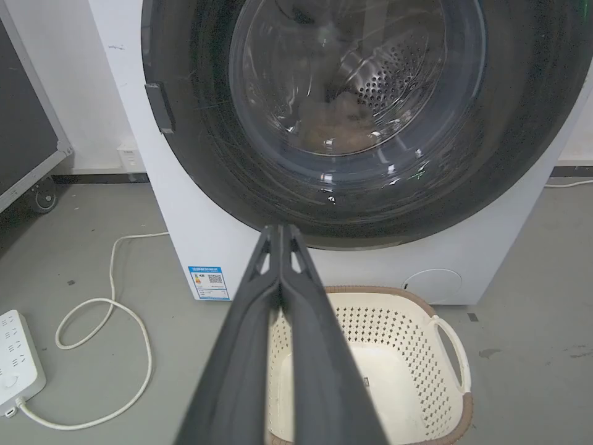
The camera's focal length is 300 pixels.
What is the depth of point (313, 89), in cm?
41.4
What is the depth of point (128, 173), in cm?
115.8
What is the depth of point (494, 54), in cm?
32.0
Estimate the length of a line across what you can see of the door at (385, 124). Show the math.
Physical size ≈ 47.6 cm
Edge pixels: (158, 124), (560, 124)
Apparent size = 560 − 158 = 402 px
